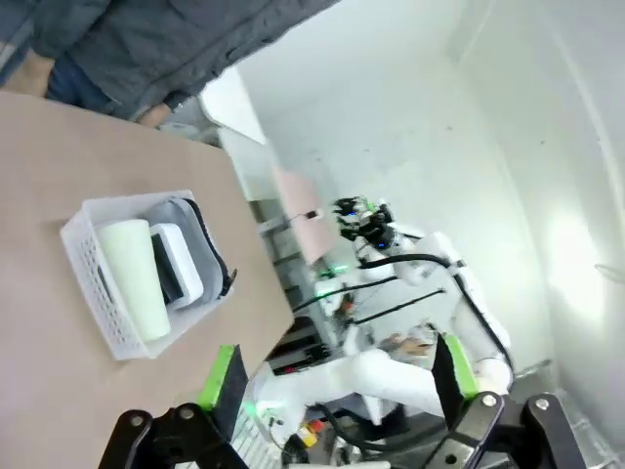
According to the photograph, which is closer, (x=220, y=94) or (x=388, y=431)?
(x=220, y=94)

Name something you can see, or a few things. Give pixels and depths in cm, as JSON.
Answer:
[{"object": "box", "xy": [178, 267], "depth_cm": 52.2}, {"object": "cup", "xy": [132, 278], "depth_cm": 43.0}, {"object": "basket", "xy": [93, 283], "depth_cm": 39.2}]

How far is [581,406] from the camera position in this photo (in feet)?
8.605

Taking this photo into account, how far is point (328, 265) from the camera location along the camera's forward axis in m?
2.546

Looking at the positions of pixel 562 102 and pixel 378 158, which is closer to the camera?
pixel 562 102

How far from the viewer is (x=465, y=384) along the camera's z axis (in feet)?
0.316

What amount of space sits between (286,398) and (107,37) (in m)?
0.949

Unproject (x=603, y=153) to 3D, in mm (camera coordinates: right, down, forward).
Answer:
(1656, -495, 1491)

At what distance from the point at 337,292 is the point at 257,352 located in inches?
49.16

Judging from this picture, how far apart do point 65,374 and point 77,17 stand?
1.639ft

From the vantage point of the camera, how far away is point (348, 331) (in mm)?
2316

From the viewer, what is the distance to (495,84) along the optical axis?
2379mm

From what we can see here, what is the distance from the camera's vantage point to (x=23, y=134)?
0.361m

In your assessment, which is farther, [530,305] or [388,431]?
[530,305]

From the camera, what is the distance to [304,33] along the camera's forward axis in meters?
2.160

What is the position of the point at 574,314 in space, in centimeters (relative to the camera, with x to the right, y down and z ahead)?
(229.6, 64.5, 246.4)

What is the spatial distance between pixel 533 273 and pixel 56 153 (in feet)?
12.257

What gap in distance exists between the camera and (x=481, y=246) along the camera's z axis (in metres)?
3.166
